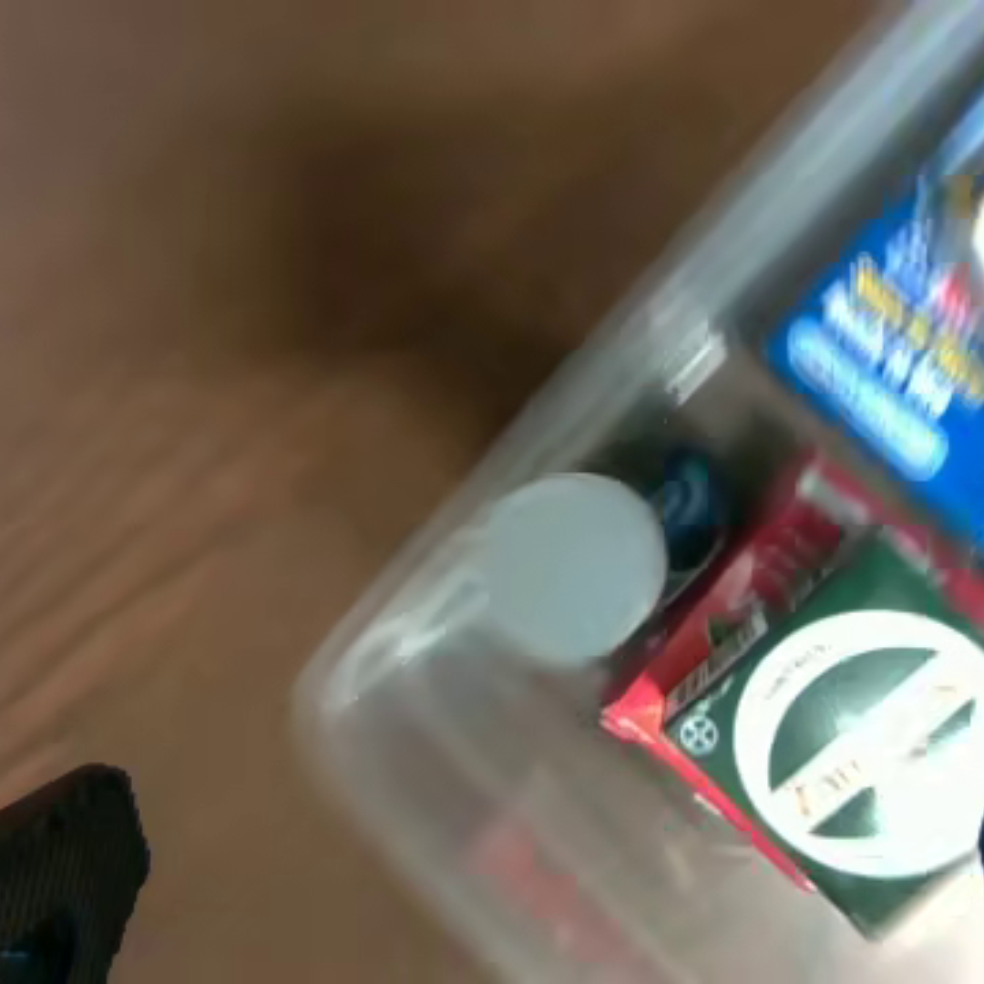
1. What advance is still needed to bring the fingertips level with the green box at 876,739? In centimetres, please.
7.1 cm
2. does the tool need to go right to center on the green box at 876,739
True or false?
true
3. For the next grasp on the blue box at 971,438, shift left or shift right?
right
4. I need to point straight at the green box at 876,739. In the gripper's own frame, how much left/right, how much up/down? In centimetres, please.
7.0 cm right / 5.3 cm down
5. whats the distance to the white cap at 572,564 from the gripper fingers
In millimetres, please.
55 mm
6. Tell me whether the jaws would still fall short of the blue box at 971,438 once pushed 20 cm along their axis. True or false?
false
